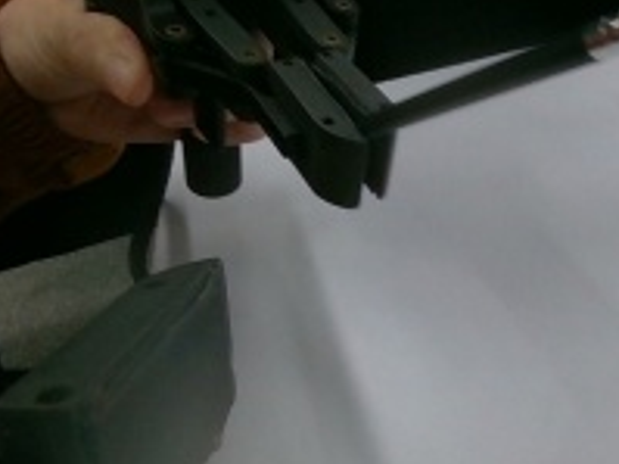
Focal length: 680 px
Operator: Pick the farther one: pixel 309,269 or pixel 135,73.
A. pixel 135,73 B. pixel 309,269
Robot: B
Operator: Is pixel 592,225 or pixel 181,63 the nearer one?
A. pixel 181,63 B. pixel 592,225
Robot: A
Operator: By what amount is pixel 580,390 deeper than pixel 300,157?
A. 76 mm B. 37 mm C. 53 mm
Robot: B
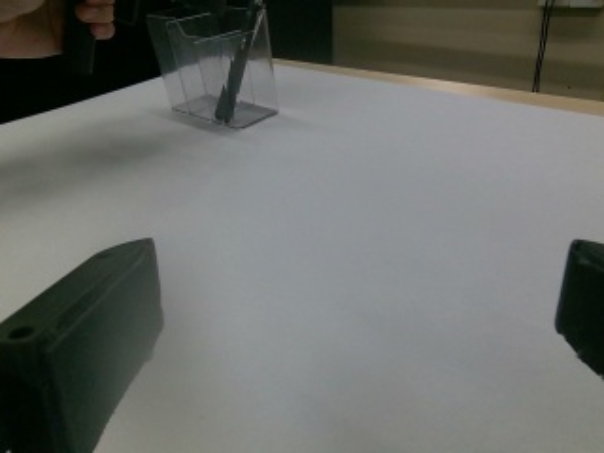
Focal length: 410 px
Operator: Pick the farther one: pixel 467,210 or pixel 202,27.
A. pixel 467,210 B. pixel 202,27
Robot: B
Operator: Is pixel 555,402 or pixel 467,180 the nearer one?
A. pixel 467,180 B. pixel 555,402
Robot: B
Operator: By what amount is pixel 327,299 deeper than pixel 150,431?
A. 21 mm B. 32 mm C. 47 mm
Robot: C
